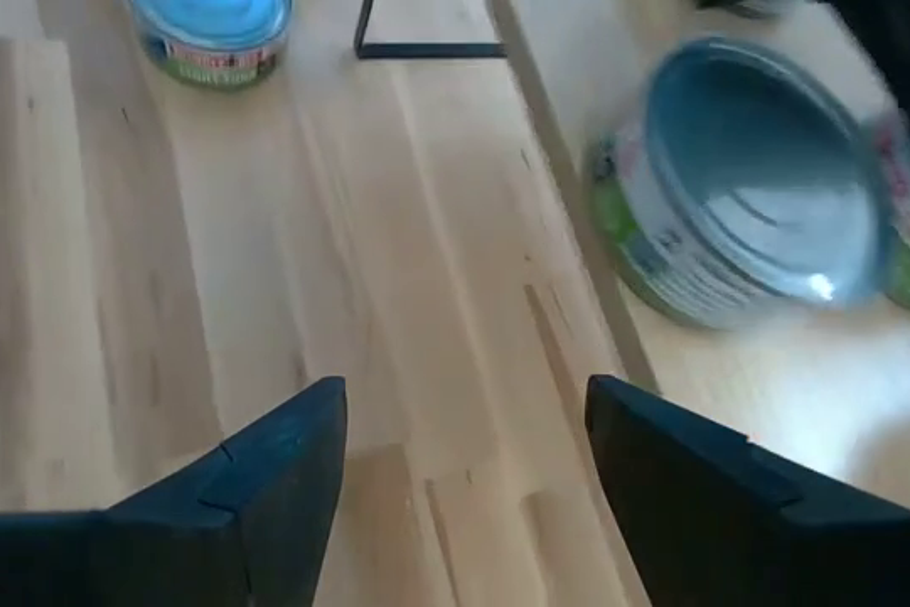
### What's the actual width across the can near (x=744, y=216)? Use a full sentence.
In reality, the can near (x=744, y=216) is 9.2 centimetres wide.

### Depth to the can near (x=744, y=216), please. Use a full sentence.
Along the camera's viewing axis, the can near (x=744, y=216) is 14.8 centimetres out.

